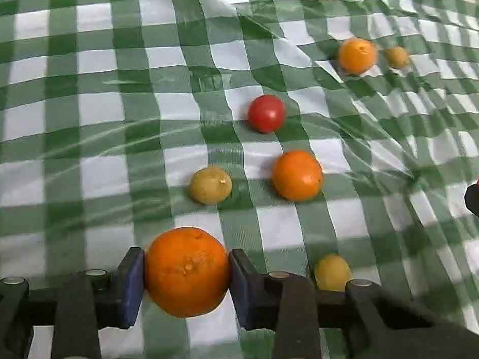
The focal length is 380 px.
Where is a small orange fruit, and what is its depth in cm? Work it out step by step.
Position in the image: (186, 263)
Opposite edges: (187, 227), (187, 317)
Size in pixels = 317 − 227 = 90 px
Physical size ≈ 3.3 cm
Distance = focal length × physical size ÷ size in pixels = 380 × 3.3 ÷ 90 = 13.9 cm
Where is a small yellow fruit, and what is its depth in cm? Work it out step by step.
Position in the image: (212, 185)
Opposite edges: (190, 195), (229, 176)
Size in pixels = √((229 − 190)² + (195 − 176)²) = 43 px
Physical size ≈ 3.0 cm
Distance = focal length × physical size ÷ size in pixels = 380 × 3.0 ÷ 43 = 26.5 cm
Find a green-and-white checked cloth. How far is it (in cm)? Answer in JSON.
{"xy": [79, 7], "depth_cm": 33.3}
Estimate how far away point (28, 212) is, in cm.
23.8
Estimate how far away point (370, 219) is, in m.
0.276
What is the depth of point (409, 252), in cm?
26.5
